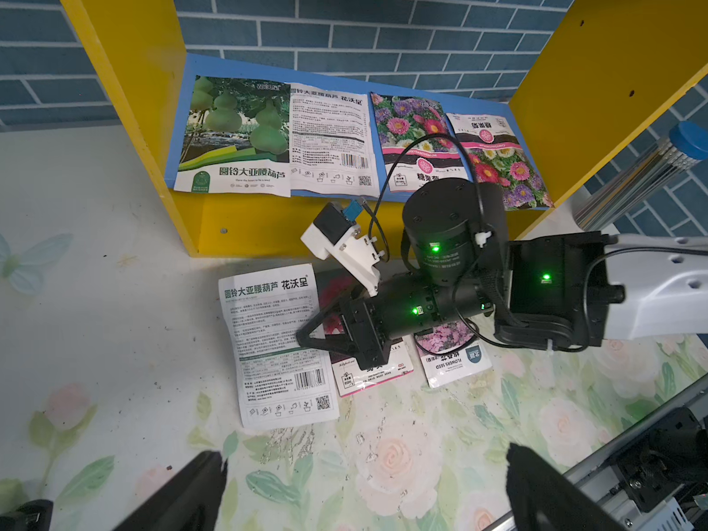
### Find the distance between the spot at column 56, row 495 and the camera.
The camera depth at the spot at column 56, row 495 is 11.4 in.

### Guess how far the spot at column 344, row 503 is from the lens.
Measured from the camera, the spot at column 344, row 503 is 13.0 in away.

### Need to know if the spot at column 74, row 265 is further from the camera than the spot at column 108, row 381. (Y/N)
Y

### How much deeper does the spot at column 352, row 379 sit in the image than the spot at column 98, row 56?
The spot at column 352, row 379 is more remote from the camera than the spot at column 98, row 56 by 6.7 in.

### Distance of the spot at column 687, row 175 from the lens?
In camera coordinates, the spot at column 687, row 175 has a depth of 22.9 in.

